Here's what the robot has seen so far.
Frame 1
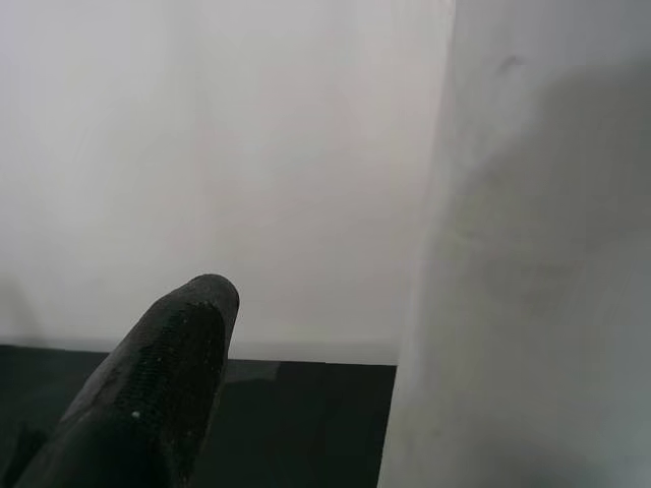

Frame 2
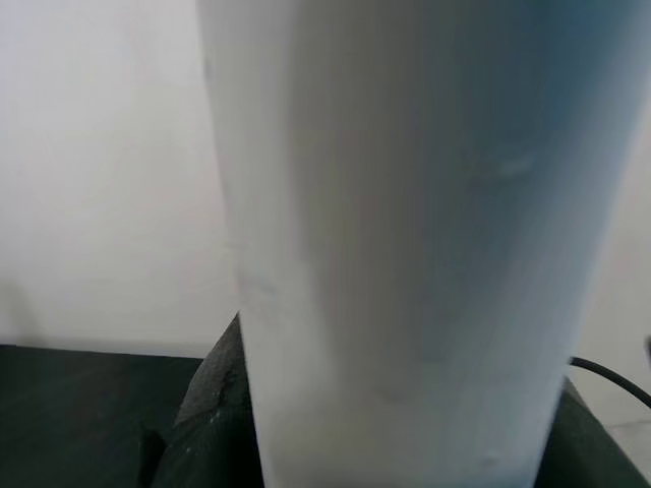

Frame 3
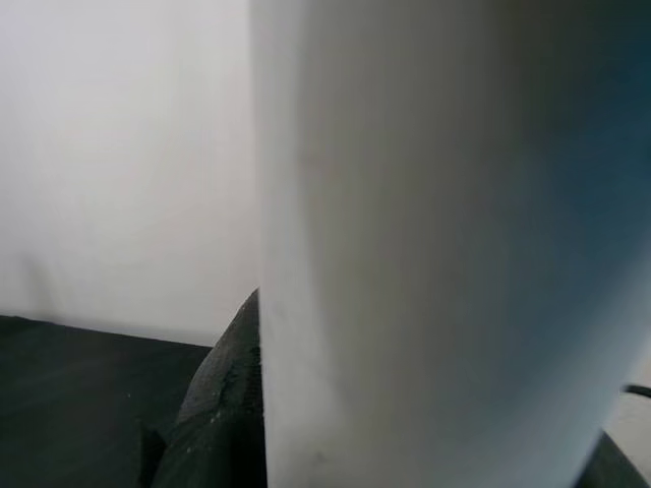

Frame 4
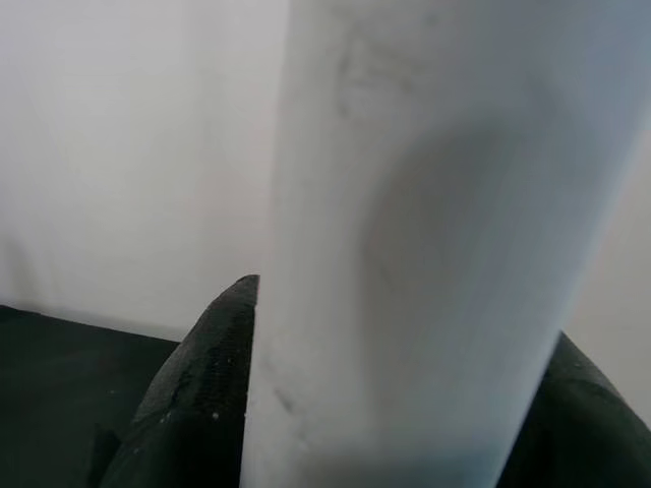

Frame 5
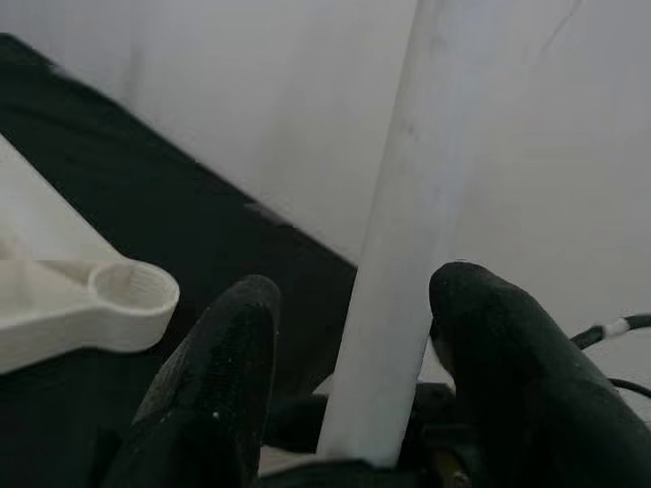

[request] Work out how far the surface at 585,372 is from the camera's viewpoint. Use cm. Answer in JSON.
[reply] {"value_cm": 6.2}
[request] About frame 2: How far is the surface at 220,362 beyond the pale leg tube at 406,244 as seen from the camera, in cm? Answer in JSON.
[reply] {"value_cm": 2.0}
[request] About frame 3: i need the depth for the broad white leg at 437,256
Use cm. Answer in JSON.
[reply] {"value_cm": 4.8}
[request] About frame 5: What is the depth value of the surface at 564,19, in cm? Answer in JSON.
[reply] {"value_cm": 42.5}
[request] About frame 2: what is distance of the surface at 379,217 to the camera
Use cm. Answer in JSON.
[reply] {"value_cm": 5.5}
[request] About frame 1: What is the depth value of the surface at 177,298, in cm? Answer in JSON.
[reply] {"value_cm": 8.6}
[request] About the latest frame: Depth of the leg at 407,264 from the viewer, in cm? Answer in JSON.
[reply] {"value_cm": 11.7}
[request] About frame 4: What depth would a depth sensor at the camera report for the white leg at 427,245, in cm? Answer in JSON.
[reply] {"value_cm": 5.8}
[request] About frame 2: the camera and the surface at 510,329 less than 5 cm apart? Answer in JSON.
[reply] {"value": false}
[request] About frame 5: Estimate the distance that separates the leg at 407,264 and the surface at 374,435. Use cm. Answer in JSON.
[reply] {"value_cm": 5.1}
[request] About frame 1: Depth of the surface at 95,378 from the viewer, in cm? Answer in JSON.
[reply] {"value_cm": 7.0}
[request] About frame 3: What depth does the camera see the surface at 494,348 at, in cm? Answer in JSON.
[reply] {"value_cm": 5.0}
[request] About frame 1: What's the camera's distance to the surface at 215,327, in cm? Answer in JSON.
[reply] {"value_cm": 8.4}
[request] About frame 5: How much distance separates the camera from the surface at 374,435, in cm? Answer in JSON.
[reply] {"value_cm": 12.1}
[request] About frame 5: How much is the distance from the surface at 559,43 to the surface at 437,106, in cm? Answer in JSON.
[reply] {"value_cm": 42.0}
